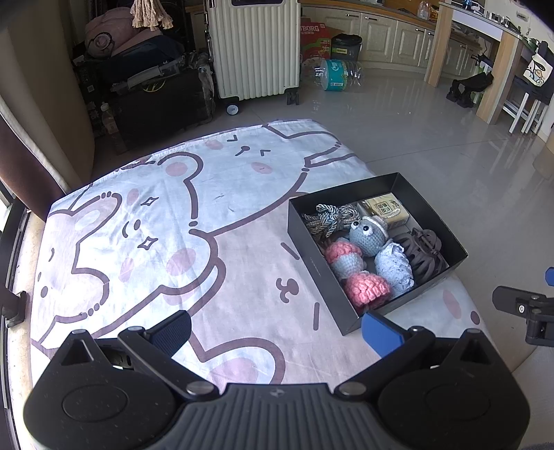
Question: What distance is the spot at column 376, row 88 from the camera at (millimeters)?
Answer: 1162 mm

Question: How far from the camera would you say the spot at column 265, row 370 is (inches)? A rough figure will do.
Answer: 11 in

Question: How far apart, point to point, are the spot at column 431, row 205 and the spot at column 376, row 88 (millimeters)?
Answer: 934 mm

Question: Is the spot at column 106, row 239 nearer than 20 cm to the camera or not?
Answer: no

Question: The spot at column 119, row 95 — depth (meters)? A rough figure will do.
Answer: 0.67 m

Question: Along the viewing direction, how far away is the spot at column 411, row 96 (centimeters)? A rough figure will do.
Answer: 116 cm

